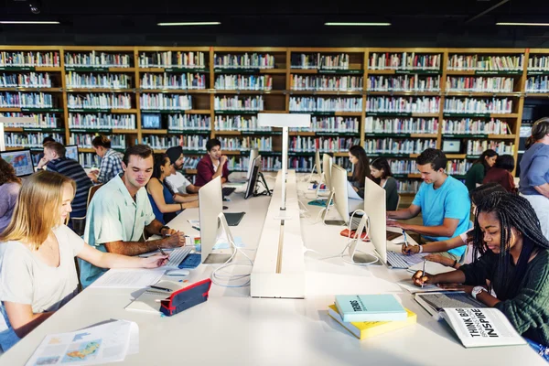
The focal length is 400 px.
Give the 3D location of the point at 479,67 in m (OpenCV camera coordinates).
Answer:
(3.25, -1.84, 6.36)

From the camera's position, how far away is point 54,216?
1.70 meters

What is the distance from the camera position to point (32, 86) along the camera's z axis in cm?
670

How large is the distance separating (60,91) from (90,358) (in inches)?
260

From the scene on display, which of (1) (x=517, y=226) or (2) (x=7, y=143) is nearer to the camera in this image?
(1) (x=517, y=226)

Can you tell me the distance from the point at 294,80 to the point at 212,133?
1.58 metres

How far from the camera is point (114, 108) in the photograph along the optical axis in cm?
666

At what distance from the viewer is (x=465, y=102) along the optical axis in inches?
254

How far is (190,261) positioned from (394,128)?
5.15 meters

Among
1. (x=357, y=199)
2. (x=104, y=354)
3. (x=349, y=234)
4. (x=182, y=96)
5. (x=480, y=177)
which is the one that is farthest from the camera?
(x=182, y=96)

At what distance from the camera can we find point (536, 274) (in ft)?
5.06

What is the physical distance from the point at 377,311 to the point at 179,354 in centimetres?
74

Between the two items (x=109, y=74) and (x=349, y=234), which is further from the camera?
(x=109, y=74)

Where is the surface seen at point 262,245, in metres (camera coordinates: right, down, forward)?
(-0.06, 0.33, 2.10)

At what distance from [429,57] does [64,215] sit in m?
6.10

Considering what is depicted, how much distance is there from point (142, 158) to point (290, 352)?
159cm

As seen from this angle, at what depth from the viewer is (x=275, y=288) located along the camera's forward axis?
5.86 ft

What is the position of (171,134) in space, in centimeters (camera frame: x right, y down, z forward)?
(-175, -83, 681)

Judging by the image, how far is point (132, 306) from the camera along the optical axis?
1677 millimetres

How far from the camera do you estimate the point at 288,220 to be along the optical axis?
262 cm

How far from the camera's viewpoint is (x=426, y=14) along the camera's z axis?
247 inches

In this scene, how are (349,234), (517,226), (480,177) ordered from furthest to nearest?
(480,177) → (349,234) → (517,226)

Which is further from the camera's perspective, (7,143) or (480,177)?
(7,143)
